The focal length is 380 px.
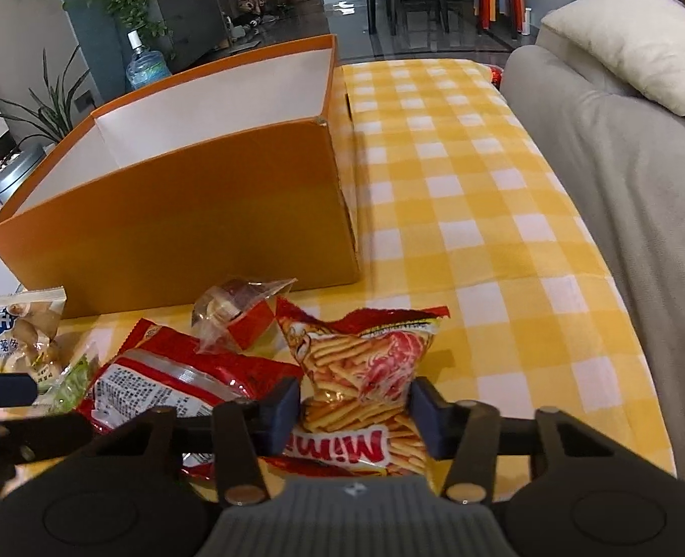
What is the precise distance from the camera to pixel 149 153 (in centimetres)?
39.3

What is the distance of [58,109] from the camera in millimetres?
1305

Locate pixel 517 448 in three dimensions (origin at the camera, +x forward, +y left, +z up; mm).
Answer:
(82, -44, -43)

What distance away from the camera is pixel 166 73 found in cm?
197.6

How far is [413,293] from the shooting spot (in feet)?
0.768

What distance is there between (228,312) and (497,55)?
2.260m

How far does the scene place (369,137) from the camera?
1.243 feet

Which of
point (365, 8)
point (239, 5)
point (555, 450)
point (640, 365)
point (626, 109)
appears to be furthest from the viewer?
point (239, 5)

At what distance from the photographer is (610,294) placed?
206 mm

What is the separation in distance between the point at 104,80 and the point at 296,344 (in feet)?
8.705

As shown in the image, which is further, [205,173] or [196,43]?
[196,43]

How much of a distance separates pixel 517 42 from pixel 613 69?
2.114 m

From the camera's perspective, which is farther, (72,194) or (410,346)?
(72,194)

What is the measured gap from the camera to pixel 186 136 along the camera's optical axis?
0.381m

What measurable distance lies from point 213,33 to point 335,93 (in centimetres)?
349.1

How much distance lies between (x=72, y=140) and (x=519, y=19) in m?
2.758

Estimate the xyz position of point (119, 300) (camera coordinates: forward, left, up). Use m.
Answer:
(0.262, 0.175, -0.015)

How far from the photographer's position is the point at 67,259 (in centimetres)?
22.6

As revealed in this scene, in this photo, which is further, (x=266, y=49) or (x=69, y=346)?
(x=266, y=49)

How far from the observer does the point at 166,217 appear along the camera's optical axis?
204 mm

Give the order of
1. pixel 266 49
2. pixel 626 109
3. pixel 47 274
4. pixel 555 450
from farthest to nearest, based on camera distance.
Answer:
pixel 626 109 → pixel 266 49 → pixel 47 274 → pixel 555 450

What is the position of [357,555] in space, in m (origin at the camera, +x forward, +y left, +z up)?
(0.041, -0.002, -0.037)

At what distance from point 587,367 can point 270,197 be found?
0.656 ft
